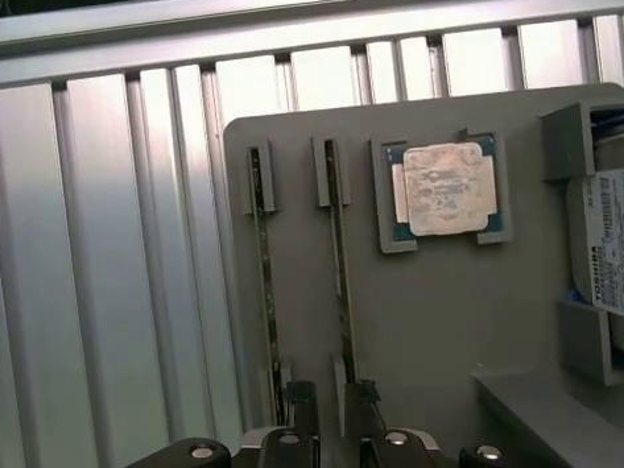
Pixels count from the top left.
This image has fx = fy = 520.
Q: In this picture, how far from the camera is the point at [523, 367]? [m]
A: 0.270 meters.
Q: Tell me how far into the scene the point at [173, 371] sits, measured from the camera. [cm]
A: 27.5 centimeters.
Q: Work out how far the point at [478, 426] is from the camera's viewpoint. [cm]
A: 27.1 centimeters.
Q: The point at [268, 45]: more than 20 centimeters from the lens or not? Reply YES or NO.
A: YES.
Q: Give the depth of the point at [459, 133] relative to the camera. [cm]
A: 26.5 centimeters.
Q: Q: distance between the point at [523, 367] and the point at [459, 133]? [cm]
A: 12.4 centimeters.
